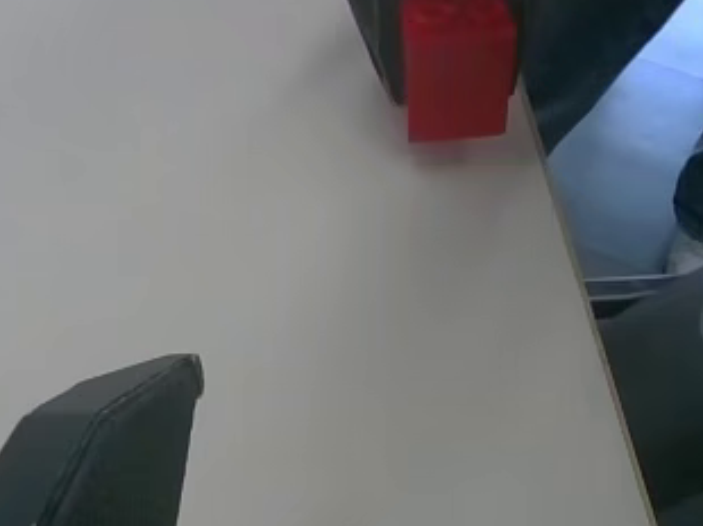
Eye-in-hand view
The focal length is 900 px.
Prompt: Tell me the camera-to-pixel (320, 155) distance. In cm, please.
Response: 29.3

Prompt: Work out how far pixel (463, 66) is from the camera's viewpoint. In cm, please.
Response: 27.0

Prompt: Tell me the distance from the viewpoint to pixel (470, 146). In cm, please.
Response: 29.1

